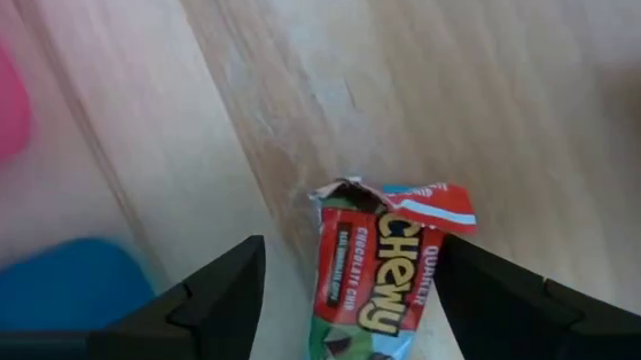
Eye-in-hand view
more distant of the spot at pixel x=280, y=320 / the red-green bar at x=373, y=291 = The spot at pixel x=280, y=320.
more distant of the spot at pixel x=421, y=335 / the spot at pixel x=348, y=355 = The spot at pixel x=421, y=335.
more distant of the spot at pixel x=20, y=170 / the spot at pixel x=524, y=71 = The spot at pixel x=20, y=170.
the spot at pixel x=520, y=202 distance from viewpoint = 94 mm.
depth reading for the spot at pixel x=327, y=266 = 86 mm.
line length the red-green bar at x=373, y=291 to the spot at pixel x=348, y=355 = 18 mm.
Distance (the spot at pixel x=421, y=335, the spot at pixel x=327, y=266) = 45 mm.
